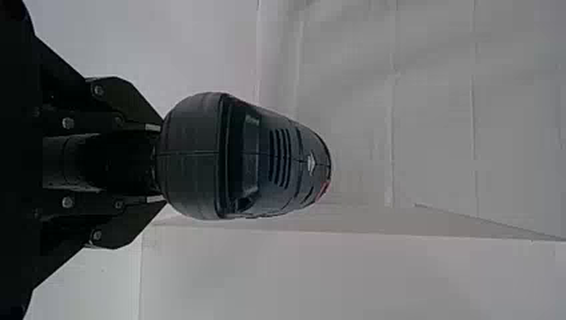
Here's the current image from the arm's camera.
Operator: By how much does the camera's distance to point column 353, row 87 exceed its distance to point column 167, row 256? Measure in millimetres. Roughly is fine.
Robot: 573 mm
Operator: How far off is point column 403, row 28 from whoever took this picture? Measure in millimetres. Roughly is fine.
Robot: 856 mm
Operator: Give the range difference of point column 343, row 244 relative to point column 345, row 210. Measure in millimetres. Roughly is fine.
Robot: -176 mm
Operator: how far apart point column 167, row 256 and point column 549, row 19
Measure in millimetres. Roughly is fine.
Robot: 1148 mm
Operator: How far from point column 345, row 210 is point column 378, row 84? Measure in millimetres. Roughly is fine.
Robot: 540 mm
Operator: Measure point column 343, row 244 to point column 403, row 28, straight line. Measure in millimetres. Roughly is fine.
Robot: 817 mm
